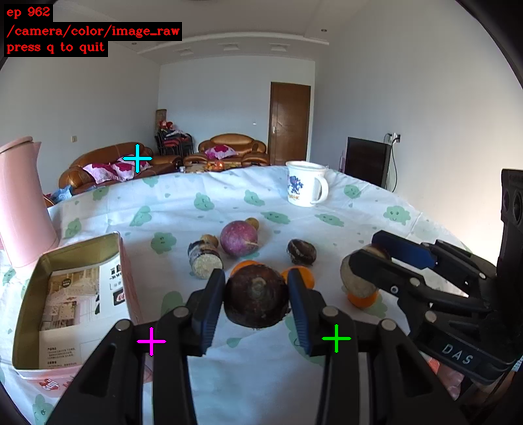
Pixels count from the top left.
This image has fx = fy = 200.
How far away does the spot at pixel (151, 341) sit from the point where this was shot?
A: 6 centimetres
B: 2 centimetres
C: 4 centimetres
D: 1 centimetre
A
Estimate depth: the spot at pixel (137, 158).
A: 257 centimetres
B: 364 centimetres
A
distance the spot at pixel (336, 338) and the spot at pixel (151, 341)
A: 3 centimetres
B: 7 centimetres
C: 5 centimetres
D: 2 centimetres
B
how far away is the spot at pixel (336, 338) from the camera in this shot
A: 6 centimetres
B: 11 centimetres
A
